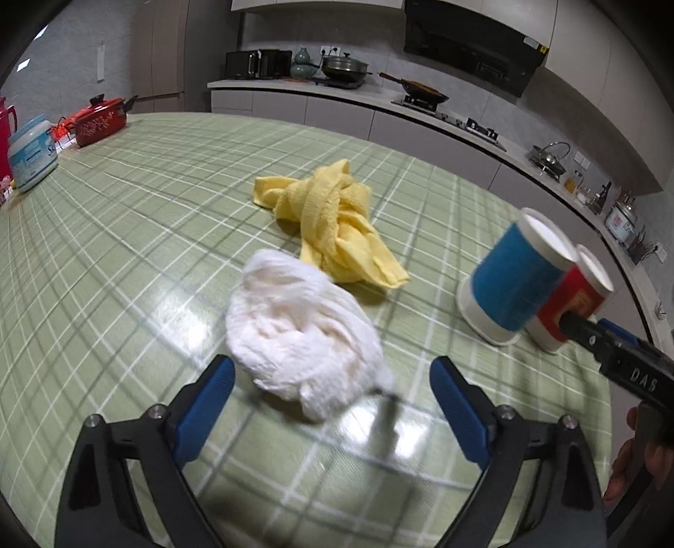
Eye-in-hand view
> Could you figure out which of the yellow cloth at (333,224) and the spot at pixel (159,353) is farther away?
It's the yellow cloth at (333,224).
> Could you figure out which of the white paper wad at (301,337) and the green checked table at (127,236) is farther away?
It's the green checked table.
> Could you figure out which of the spot at pixel (337,354) and the spot at pixel (279,96) is farther away?
It's the spot at pixel (279,96).
> Could you figure out which of the spot at pixel (372,122) and the spot at pixel (375,158) is farther away?
It's the spot at pixel (372,122).
